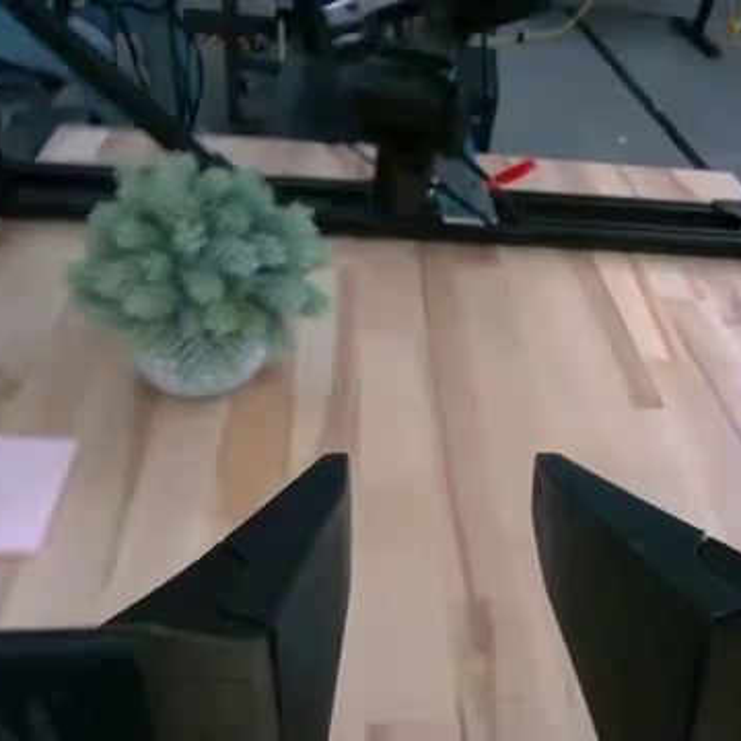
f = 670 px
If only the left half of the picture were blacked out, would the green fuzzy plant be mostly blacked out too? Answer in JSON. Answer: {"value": "yes"}
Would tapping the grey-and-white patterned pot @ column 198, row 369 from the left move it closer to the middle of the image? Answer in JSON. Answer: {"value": "yes"}
